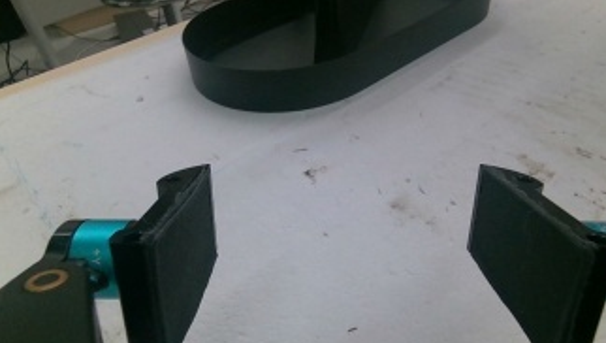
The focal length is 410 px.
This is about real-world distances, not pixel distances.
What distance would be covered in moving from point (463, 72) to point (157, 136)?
0.703ft

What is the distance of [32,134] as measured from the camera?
27.9 centimetres

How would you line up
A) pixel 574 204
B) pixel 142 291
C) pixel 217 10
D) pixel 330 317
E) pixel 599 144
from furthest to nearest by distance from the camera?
pixel 217 10 → pixel 599 144 → pixel 574 204 → pixel 330 317 → pixel 142 291

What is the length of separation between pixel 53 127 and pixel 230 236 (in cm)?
17.8

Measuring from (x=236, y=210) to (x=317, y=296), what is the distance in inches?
2.59

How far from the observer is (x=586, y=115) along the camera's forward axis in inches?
9.43

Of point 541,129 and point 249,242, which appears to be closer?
point 249,242

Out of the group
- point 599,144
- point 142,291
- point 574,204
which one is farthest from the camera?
point 599,144

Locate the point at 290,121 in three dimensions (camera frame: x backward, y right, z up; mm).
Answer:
(-262, -8, 31)

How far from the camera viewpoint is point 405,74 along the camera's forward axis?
29.5cm

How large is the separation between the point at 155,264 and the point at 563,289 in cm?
7.4

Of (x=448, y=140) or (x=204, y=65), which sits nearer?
(x=448, y=140)

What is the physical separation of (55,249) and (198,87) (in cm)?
23.0

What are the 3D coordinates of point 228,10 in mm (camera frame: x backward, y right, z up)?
(-356, -64, 138)

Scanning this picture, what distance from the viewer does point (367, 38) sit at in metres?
0.346

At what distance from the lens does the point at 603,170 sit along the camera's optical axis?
0.667 feet

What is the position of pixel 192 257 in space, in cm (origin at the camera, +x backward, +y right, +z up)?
(-8.9, -2.4, -1.9)

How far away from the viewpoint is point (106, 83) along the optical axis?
1.077ft

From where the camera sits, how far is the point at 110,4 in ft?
3.374

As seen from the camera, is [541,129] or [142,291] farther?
[541,129]

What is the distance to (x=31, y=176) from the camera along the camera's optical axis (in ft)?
0.798

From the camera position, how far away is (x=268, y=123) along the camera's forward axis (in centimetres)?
26.3
